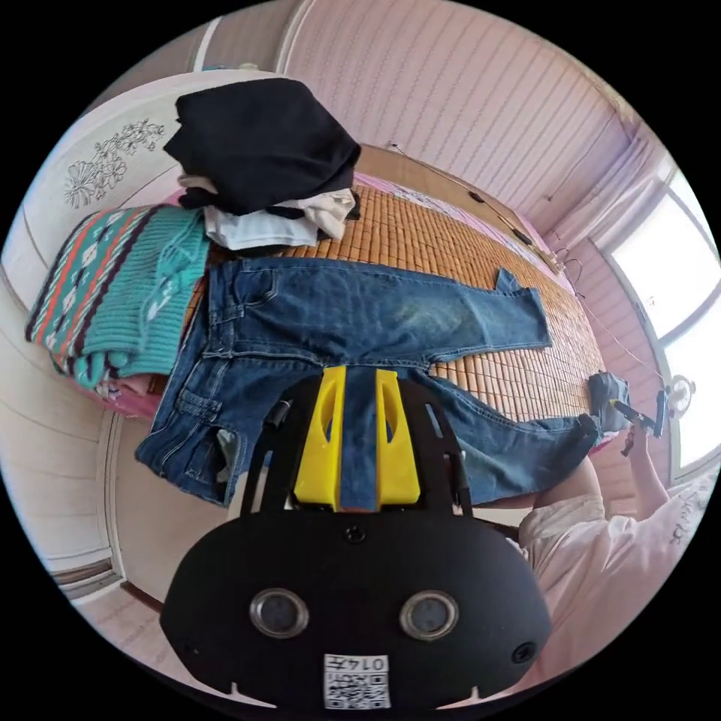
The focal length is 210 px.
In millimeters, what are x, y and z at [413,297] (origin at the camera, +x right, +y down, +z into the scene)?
(129, -185, 535)

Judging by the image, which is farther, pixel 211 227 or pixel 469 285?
pixel 469 285

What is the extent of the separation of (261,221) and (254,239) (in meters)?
0.044

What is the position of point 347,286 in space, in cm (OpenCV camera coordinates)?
(-4.2, -19.4, 48.5)

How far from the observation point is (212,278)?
1.234ft

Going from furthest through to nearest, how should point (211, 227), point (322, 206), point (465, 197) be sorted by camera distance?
point (465, 197), point (322, 206), point (211, 227)

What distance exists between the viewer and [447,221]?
85.5 centimetres

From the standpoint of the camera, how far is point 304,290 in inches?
17.43

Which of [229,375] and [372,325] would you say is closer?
[229,375]

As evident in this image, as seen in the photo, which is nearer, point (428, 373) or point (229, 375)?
point (229, 375)

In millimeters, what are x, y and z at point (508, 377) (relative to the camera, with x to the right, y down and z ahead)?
(430, 29, 551)

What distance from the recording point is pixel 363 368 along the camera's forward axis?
409 mm

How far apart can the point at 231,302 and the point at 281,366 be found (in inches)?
7.40

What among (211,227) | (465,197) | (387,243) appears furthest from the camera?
(465,197)

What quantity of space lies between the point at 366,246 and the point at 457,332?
37.1cm

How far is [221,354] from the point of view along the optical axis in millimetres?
348

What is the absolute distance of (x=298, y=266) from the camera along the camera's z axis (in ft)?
1.519

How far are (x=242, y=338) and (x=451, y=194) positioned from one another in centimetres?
163.3

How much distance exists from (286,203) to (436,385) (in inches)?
18.75

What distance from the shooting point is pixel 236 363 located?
35.0 centimetres

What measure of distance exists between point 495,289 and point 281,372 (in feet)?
2.659

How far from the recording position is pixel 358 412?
14.56 inches

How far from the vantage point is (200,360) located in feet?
1.104
